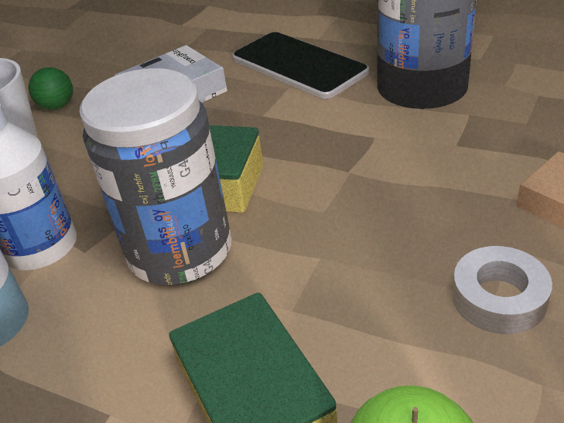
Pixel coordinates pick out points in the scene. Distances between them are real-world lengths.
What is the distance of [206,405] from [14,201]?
0.210 m

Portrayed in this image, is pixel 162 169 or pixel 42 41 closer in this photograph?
pixel 162 169

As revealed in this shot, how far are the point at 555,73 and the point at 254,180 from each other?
0.324m

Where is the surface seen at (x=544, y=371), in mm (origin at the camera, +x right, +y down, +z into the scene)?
(157, 96, 396)

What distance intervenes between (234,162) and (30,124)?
0.608 feet

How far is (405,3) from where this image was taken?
56.4 centimetres

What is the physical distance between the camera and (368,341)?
42.6 cm

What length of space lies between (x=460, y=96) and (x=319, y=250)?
0.787 feet

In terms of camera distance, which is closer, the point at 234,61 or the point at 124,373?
the point at 124,373

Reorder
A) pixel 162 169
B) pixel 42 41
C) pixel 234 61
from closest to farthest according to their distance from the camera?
1. pixel 162 169
2. pixel 234 61
3. pixel 42 41

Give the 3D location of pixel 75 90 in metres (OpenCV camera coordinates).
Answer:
(-0.221, -0.129, 0.715)

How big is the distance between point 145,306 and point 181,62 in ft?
1.001

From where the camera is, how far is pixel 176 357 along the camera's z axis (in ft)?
1.379

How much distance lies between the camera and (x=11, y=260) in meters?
0.504

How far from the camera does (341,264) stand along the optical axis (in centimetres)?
48.0

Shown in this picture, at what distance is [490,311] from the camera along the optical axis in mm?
411

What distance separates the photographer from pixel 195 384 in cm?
38.1

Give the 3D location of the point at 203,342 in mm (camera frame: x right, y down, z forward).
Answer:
(-47, 79, 403)

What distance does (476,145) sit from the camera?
1.879ft

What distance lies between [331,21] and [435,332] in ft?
1.540

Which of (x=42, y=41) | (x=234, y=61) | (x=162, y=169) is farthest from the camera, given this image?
(x=42, y=41)

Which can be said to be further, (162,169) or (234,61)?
(234,61)

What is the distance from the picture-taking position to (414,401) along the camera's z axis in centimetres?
32.0
